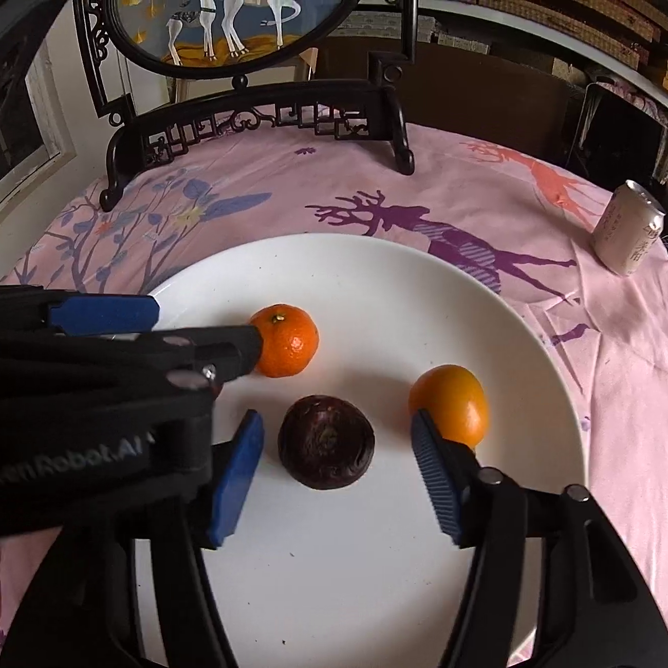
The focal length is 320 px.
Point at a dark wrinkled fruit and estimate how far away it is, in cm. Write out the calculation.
Position in the image: (326, 440)
Edges: (280, 425), (371, 461)
Span in pixels = sqrt((371 - 280)**2 + (461 - 425)**2) = 98 px
Actual span ~ 4.1 cm
Depth = focal length * actual span / span in pixels = 320 * 4.1 / 98 = 13.4 cm
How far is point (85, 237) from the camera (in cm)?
27.1
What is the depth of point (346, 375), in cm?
16.3
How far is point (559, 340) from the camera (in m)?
0.174
